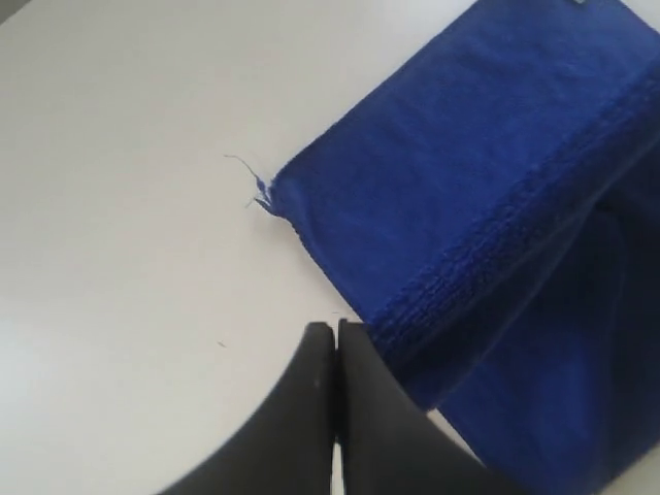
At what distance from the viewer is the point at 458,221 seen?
1.116ft

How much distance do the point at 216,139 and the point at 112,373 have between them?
187 millimetres

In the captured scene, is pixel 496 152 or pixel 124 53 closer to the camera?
pixel 496 152

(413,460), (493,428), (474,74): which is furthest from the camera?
(474,74)

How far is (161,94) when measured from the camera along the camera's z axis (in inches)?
16.69

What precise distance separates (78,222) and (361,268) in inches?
8.86

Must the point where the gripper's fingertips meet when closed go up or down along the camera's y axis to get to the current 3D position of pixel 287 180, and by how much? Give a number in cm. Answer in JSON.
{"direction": "up", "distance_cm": 6.4}

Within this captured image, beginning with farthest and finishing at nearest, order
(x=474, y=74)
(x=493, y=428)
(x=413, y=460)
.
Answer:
(x=474, y=74) → (x=493, y=428) → (x=413, y=460)

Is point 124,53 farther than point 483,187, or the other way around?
point 124,53

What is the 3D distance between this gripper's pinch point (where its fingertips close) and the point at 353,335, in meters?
0.016

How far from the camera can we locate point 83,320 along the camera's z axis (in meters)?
0.371

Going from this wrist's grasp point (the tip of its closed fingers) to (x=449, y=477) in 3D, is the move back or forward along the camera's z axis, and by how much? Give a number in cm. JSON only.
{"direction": "back", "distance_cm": 5.8}

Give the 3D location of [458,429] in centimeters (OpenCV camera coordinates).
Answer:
(7.6, 12.0, 29.9)

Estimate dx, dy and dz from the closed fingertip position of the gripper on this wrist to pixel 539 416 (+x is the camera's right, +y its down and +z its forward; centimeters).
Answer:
(11.9, 7.8, 17.4)

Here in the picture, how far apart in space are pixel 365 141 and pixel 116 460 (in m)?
0.274

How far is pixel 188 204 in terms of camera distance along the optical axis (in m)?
0.388

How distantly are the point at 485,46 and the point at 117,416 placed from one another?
368 millimetres

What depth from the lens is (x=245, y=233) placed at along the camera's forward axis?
373 mm

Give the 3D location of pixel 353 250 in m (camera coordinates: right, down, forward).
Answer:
(0.017, 0.017, 0.345)

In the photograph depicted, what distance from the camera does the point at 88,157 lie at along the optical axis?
0.415 metres

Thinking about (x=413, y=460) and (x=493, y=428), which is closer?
(x=413, y=460)

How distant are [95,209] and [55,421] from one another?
0.153 m

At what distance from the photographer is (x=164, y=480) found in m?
0.328

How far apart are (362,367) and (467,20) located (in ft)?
1.186

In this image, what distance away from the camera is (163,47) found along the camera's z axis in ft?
1.440

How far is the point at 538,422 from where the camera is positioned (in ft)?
0.958

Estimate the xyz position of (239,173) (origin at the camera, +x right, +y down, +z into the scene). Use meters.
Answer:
(-0.068, -0.039, 0.390)
